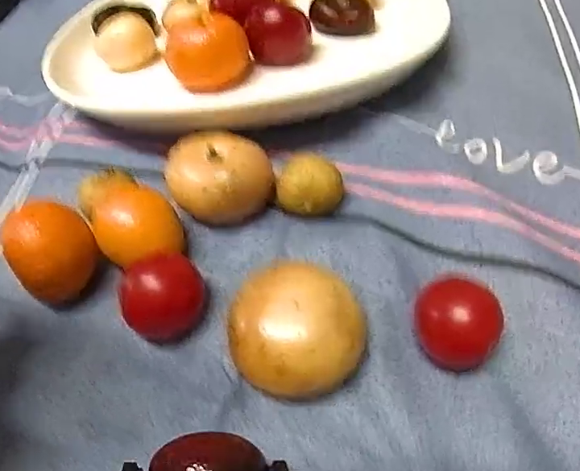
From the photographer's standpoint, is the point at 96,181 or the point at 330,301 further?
the point at 96,181

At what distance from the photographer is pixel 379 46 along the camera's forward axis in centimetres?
28.8

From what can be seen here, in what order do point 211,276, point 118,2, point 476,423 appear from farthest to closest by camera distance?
point 118,2 > point 211,276 > point 476,423

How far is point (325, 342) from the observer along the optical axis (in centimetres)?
14.9

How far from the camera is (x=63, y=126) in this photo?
0.277 metres

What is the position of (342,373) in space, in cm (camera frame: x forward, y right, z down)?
(15.3, 1.7, 4.3)

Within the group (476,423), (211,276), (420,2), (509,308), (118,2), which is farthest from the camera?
(118,2)

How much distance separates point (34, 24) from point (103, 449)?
0.434 metres

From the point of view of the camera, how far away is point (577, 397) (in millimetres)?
149

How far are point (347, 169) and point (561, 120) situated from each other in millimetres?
128

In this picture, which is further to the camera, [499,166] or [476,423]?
[499,166]

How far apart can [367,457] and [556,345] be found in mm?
82

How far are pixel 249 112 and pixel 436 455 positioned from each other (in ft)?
0.516

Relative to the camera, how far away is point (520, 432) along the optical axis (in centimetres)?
14.4

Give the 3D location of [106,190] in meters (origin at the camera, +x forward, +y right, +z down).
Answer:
(0.209, -0.079, -0.022)

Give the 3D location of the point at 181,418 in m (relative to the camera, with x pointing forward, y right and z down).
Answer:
(0.159, -0.037, 0.062)

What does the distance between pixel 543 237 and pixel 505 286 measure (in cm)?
3.3

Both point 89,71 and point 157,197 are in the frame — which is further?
point 89,71

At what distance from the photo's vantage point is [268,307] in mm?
153

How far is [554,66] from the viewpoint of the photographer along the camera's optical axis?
268 mm

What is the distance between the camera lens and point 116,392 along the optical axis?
6.60 inches

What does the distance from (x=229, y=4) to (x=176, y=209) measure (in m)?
0.143

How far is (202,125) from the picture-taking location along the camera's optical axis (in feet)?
0.739
